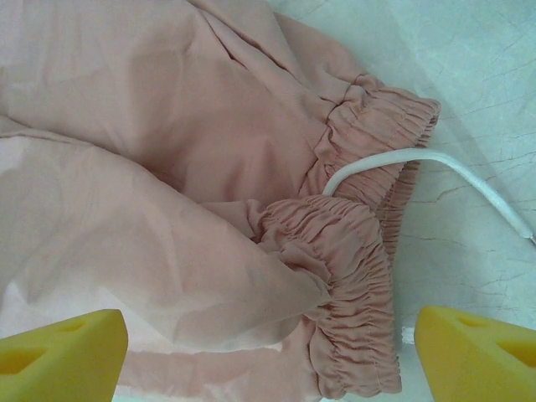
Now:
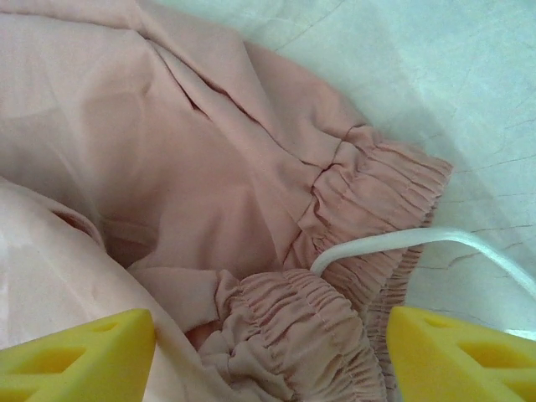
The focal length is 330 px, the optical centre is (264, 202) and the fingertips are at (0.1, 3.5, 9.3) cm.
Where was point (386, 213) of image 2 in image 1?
[386, 137]
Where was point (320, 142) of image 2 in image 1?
[334, 84]
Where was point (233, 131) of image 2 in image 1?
[264, 74]
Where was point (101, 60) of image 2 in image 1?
[152, 20]
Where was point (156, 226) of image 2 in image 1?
[184, 172]
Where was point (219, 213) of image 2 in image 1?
[242, 158]
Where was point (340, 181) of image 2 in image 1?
[350, 113]
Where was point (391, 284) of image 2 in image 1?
[390, 216]
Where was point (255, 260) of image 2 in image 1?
[273, 197]
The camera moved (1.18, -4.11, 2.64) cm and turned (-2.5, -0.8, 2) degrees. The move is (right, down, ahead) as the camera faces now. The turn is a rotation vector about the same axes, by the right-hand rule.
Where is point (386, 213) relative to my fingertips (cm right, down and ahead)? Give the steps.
Same point in image 1: (386, 137)
Lens distortion: small
Corrected for the turn = (386, 137) rotated by (2.5, 0.8, -2) degrees = (390, 117)
Parallax in y = 117 - 213 = -96 px
Pixels from centre = 117 - 202 = -85 px
Depth = (focal length * move down - pixels from centre * move ahead) / parallax = (330 * (-4.11) - (-85) * 2.64) / (-96) = (-1356.3 - (-224.4)) / (-96) = -1131.9 / (-96) = 11.8 cm
Right of the camera = (x - centre x) * depth / focal length = (386 - 264) * 11.8 / 330 = 4.4 cm
Down from the camera = (y - centre y) * depth / focal length = (213 - 202) * 11.8 / 330 = 0.4 cm
Offset = (right, down, depth) - fingertips = (4.4, 0.4, 11.8) - (0.1, 3.5, 9.3) = (4.3, -3.1, 2.5) cm
Between the fingers? no
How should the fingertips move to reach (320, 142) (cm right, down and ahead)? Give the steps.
Same point in image 1: (334, 84)
Lens distortion: small
Corrected for the turn = (334, 84) rotated by (2.5, 0.8, -2) degrees = (336, 65)
Parallax in y = 65 - 142 = -77 px
Pixels from centre = 65 - 202 = -137 px
Depth = (focal length * move down - pixels from centre * move ahead) / parallax = (330 * (-4.11) - (-137) * 2.64) / (-77) = (-1356.3 - (-361.68)) / (-77) = -994.62 / (-77) = 12.9 cm
Right of the camera = (x - centre x) * depth / focal length = (320 - 264) * 12.9 / 330 = 2.2 cm
Down from the camera = (y - centre y) * depth / focal length = (142 - 202) * 12.9 / 330 = -2.3 cm
Offset = (right, down, depth) - fingertips = (2.2, -2.3, 12.9) - (0.1, 3.5, 9.3) = (2.1, -5.8, 3.6) cm
Between the fingers? no
